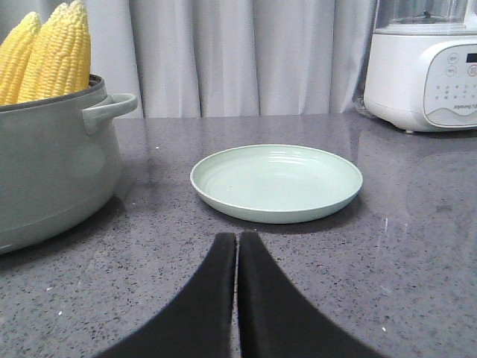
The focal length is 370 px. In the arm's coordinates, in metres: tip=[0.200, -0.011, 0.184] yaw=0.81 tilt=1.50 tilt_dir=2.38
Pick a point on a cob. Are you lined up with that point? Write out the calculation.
Cob: pixel (17, 46)
Where the gripper would land if it went straight down: below the picture
Error right in the picture: about -0.249 m
Error up in the picture: about 0.353 m
Picture right, in the arm's axes = (cos(yaw), sin(yaw)) = (cos(0.81), sin(0.81)) = (0.689, 0.724)
Picture up, in the arm's axes = (-sin(yaw), cos(yaw)) = (-0.724, 0.689)
Move = error right * picture right + error up * picture up = -0.249 * (0.689, 0.724) + 0.353 * (-0.724, 0.689) = (-0.427, 0.063) m
Target = tip + move = (0.200, -0.011) + (-0.427, 0.063) = (-0.227, 0.052) m
Length of the move = sqrt((-0.427)^2 + 0.063^2) = 0.432 m
Lined up (within 0.02 m)? 0.432 >= 0.02, so no
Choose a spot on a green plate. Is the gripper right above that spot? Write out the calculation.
Green plate: pixel (264, 183)
Where the gripper would land if it went straight down: below the picture
Error right in the picture: about 0.034 m
Error up in the picture: about 0.313 m
Picture right, in the arm's axes = (cos(yaw), sin(yaw)) = (cos(0.81), sin(0.81)) = (0.689, 0.724)
Picture up, in the arm's axes = (-sin(yaw), cos(yaw)) = (-0.724, 0.689)
Move = error right * picture right + error up * picture up = 0.034 * (0.689, 0.724) + 0.313 * (-0.724, 0.689) = (-0.203, 0.240) m
Target = tip + move = (0.200, -0.011) + (-0.203, 0.240) = (-0.003, 0.229) m
Length of the move = sqrt((-0.203)^2 + 0.240^2) = 0.314 m
Lined up (within 0.02 m)? 0.314 >= 0.02, so no
